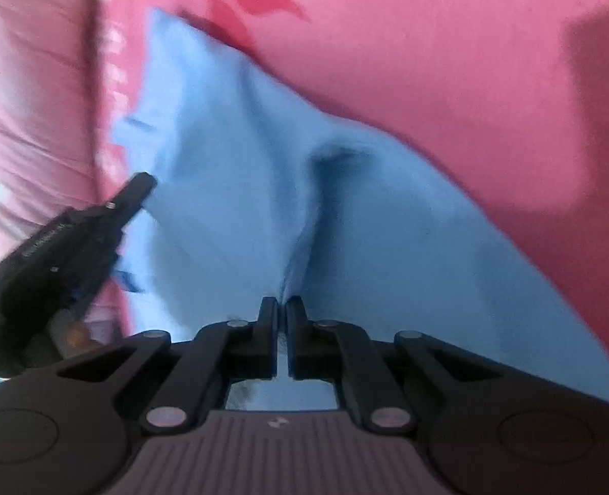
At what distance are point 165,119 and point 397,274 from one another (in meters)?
0.17

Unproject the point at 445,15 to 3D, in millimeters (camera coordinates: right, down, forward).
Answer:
(47, -74, 101)

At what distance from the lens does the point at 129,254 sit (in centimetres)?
37.9

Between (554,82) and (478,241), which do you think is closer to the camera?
(554,82)

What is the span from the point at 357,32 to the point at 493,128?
63mm

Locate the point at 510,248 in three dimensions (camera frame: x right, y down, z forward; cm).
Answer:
(6.4, 0.1, 10.5)

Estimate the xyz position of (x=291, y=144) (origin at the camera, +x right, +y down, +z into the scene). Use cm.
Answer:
(-0.5, -4.1, 14.7)

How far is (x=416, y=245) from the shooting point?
0.12 m

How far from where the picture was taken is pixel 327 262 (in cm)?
15.3

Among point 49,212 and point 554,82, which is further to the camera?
point 49,212

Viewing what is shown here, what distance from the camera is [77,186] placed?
398mm

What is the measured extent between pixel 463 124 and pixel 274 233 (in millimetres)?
91

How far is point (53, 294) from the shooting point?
203 millimetres

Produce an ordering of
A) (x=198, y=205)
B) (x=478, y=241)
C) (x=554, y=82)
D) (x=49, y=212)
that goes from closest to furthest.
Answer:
(x=554, y=82) → (x=478, y=241) → (x=198, y=205) → (x=49, y=212)

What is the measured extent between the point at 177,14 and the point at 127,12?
10.9 centimetres

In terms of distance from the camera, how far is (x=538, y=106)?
9.0cm

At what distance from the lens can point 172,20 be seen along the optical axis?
19.9 centimetres

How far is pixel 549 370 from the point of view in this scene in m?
0.10

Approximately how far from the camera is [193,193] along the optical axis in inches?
8.09

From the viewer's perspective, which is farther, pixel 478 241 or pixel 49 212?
pixel 49 212

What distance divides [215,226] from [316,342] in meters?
0.12

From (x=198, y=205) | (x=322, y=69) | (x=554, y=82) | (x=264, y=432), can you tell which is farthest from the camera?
(x=198, y=205)

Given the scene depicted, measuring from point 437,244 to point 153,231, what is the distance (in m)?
0.26
